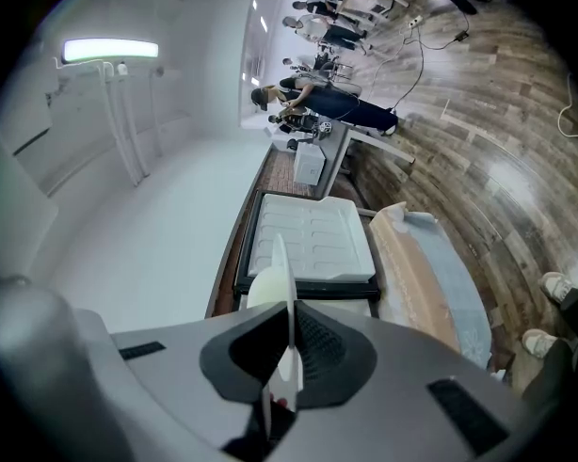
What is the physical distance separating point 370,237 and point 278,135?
2.780m

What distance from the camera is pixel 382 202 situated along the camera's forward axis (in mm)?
1470

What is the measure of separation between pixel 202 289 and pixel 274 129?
3.189 meters

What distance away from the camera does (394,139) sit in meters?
1.202

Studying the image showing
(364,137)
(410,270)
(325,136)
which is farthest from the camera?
(325,136)

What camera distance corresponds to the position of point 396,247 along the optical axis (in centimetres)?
40.3

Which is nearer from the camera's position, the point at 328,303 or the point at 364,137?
the point at 328,303

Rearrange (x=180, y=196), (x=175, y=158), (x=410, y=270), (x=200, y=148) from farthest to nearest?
(x=200, y=148) > (x=175, y=158) > (x=180, y=196) > (x=410, y=270)

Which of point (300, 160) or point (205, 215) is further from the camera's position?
point (300, 160)

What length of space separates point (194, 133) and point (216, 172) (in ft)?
6.072

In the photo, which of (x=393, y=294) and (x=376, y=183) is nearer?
(x=393, y=294)

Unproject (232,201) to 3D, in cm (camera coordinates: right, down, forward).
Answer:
(-46.4, -24.3, 112.3)

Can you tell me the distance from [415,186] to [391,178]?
37.3 centimetres

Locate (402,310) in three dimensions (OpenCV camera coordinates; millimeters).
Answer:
(338, 235, 322)

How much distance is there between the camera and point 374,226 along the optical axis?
529 mm

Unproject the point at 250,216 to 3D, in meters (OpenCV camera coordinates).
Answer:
(-0.137, -0.051, 0.499)

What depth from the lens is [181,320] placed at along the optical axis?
504mm

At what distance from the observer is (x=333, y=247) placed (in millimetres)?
494

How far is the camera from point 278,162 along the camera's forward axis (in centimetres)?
212.3

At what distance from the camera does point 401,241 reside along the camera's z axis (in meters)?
0.402

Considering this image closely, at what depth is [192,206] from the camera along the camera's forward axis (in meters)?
1.007

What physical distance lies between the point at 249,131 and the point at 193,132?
3.816 feet

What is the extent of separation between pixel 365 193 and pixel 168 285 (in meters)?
2.243
